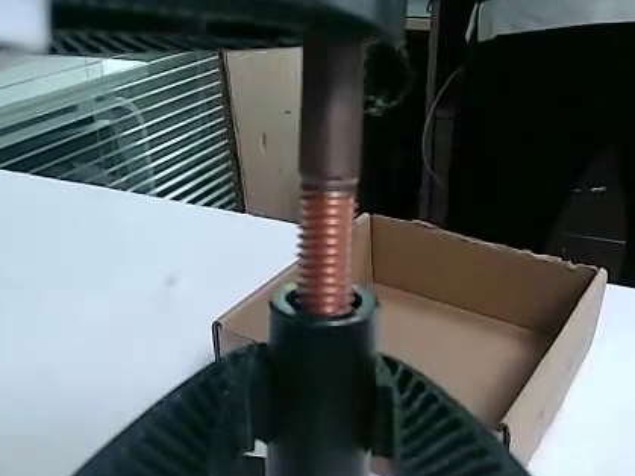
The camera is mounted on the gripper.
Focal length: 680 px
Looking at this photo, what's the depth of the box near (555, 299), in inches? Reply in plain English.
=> Along the camera's viewing axis, the box near (555, 299) is 15.3 inches out.
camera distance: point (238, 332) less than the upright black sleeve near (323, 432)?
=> no
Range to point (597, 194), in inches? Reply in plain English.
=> Point (597, 194) has a depth from the camera of 43.9 inches.
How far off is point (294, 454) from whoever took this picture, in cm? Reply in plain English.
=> From where the picture was taken, point (294, 454) is about 13.3 centimeters away.
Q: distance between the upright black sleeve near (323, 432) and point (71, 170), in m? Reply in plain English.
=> In the real scene, the upright black sleeve near (323, 432) and point (71, 170) are separated by 0.914 meters, point to point.
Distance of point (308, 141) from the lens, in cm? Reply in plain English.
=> From where the picture was taken, point (308, 141) is about 12.7 centimeters away.
